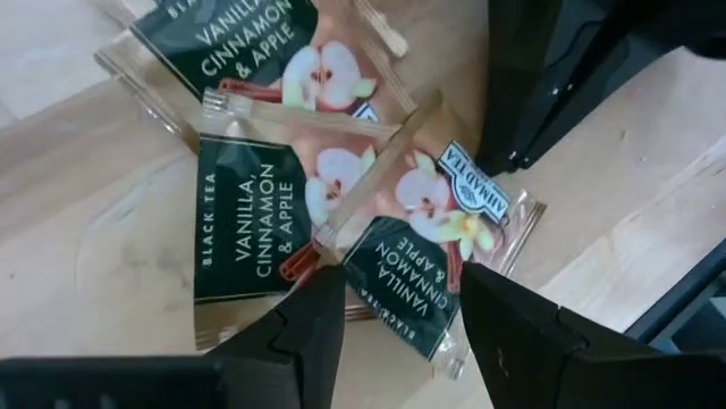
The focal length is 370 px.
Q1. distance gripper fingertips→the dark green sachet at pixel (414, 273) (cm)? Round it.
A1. 1

